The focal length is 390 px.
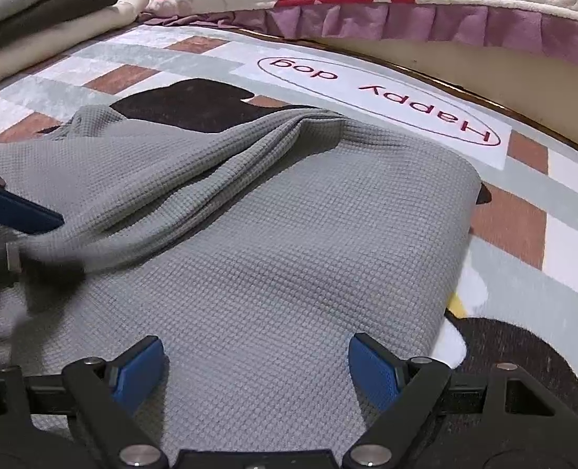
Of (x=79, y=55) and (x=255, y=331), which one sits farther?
(x=79, y=55)

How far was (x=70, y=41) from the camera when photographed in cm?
48.1

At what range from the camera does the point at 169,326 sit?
145 mm

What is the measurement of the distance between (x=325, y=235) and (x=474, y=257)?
0.110m

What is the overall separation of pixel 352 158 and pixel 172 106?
215 mm

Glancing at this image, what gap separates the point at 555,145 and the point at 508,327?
0.919 ft

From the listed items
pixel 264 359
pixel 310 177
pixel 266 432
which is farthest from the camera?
pixel 310 177

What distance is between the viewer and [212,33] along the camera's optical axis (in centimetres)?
51.3

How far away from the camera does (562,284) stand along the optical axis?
213 mm

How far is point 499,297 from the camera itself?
20.3 centimetres

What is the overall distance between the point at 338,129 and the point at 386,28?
296mm

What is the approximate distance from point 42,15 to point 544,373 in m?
0.674

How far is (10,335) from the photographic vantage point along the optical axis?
5.33 inches

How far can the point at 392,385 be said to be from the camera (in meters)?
0.096

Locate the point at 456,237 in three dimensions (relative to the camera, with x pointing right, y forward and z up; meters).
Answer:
(0.086, 0.187, -0.001)

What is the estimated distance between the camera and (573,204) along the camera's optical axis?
0.908 ft

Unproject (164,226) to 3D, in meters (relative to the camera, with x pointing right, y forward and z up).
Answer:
(-0.056, 0.169, 0.004)

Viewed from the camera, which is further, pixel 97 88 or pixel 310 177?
pixel 97 88

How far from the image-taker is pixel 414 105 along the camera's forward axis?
0.368 meters

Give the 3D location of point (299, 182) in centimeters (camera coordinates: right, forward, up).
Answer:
(0.5, 19.1, 2.6)

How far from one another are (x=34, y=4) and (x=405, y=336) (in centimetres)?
60.2

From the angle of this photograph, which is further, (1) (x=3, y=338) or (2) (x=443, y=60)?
(2) (x=443, y=60)

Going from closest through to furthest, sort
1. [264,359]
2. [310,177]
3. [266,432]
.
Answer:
[266,432] → [264,359] → [310,177]
